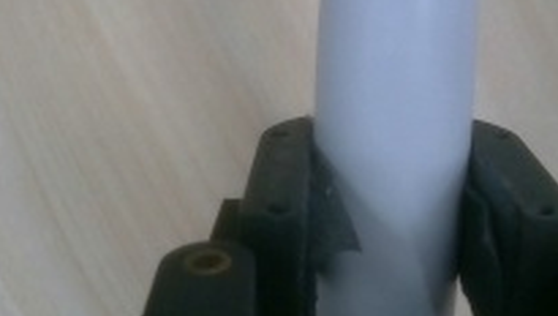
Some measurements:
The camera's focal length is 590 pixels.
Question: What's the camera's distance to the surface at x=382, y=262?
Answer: Around 88 mm

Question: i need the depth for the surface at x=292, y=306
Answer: Around 74 mm

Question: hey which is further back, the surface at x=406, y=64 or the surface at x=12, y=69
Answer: The surface at x=12, y=69

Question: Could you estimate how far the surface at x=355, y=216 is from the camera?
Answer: Around 87 mm

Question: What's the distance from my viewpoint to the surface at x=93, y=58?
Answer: Around 179 mm

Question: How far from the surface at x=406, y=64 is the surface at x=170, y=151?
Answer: Around 110 mm

